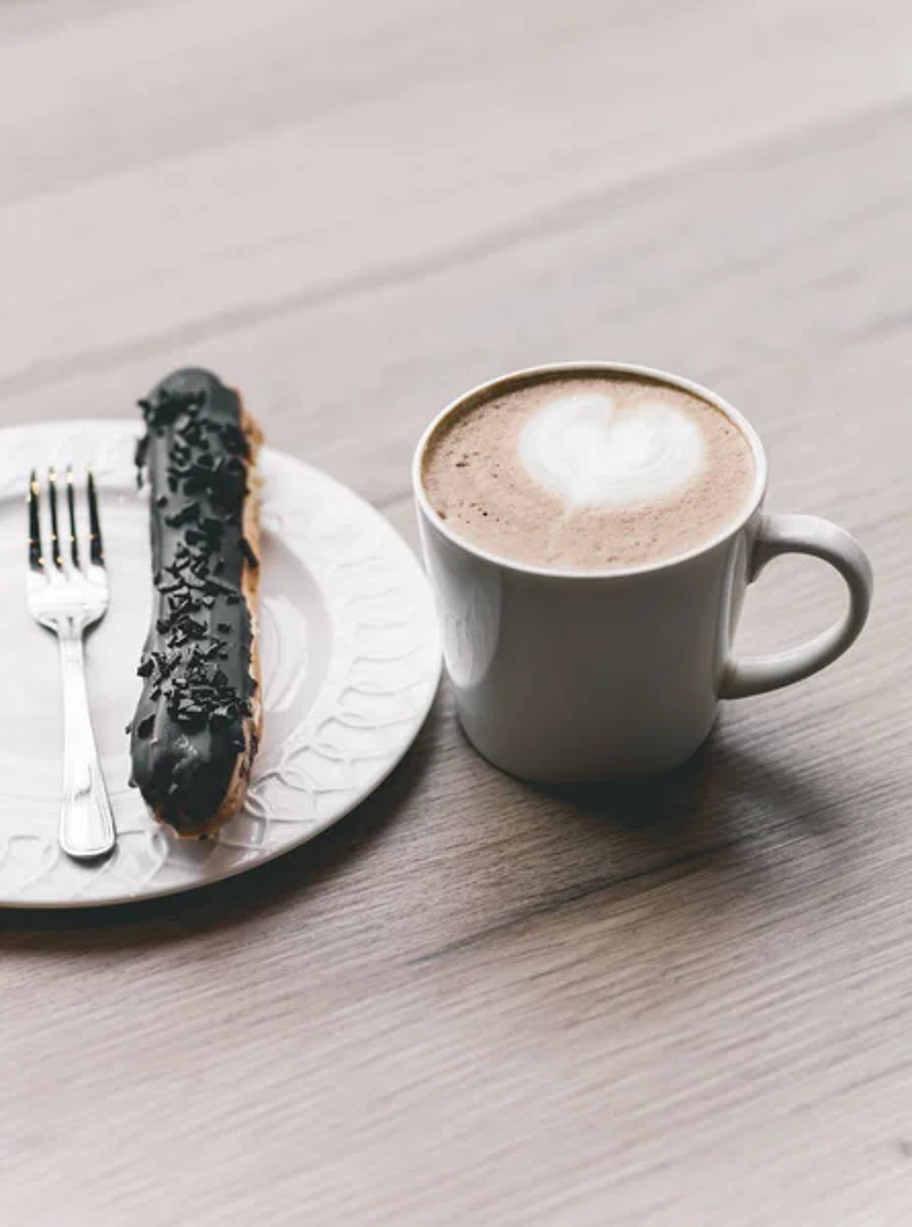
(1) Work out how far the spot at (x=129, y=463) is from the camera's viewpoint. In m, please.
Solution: 0.680 m
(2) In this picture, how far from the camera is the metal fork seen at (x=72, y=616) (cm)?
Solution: 62.8 cm
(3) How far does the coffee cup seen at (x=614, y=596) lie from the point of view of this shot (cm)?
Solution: 54.2 cm
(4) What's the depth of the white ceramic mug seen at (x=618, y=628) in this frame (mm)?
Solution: 550 mm
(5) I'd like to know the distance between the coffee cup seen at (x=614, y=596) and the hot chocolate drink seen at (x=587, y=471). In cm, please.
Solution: 4.4 cm
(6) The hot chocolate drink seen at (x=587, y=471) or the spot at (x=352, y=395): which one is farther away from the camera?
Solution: The spot at (x=352, y=395)
